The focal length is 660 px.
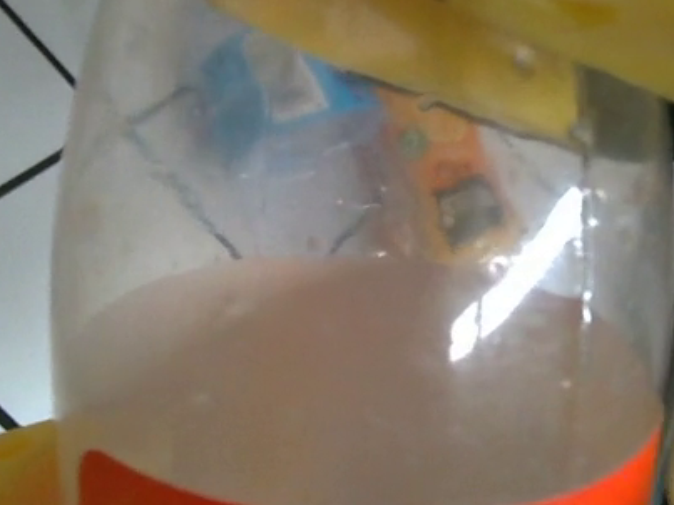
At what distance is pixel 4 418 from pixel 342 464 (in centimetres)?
19.0

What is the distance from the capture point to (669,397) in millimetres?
406

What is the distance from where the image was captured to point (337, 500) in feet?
0.205

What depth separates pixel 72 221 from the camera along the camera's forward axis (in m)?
0.231

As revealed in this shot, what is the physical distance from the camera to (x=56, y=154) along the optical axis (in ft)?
0.837

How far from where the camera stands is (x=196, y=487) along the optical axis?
0.063 m

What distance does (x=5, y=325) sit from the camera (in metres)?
0.228

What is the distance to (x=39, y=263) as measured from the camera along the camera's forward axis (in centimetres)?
24.0

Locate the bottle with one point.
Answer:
(350, 375)

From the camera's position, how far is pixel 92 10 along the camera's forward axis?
28.2 cm

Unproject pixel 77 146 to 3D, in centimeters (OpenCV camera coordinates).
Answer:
(-9.4, -3.9, 24.5)

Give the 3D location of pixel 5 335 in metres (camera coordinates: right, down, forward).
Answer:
(-0.109, 0.027, 0.227)
